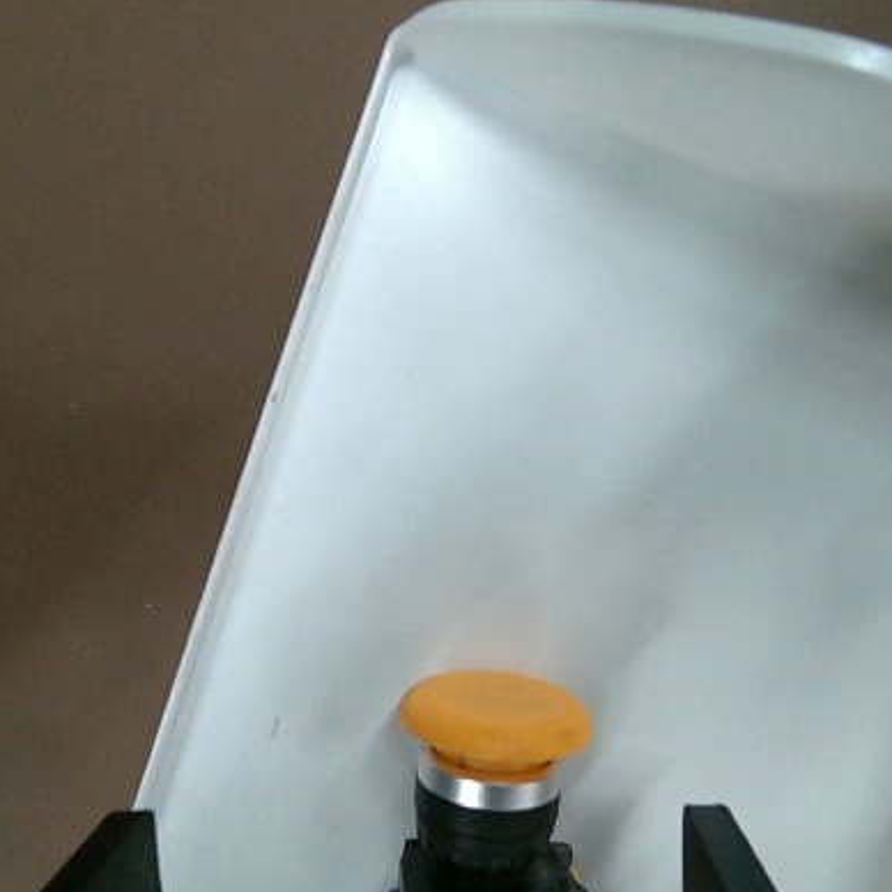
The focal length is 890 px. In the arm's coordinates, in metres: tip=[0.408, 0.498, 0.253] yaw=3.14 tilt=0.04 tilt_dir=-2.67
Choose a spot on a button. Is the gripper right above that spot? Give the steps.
Button: pixel (488, 828)
Spot straight below the gripper: (421, 803)
Error right in the picture ~ 0.013 m
Error up in the picture ~ -0.004 m
Picture right, in the arm's axes = (cos(yaw), sin(yaw)) = (cos(3.14), sin(3.14)) = (-1.000, 0.002)
Picture up, in the arm's axes = (-sin(yaw), cos(yaw)) = (-0.002, -1.000)
Move = error right * picture right + error up * picture up = 0.013 * (-1.000, 0.002) + (-0.004) * (-0.002, -1.000) = (-0.013, 0.004) m
Goal = tip + move = (0.408, 0.498) + (-0.013, 0.004) = (0.395, 0.502) m
Distance to move = sqrt((-0.013)**2 + 0.004**2) = 0.014 m
Lined up (within 0.02 m)? 0.014 < 0.02, so yes
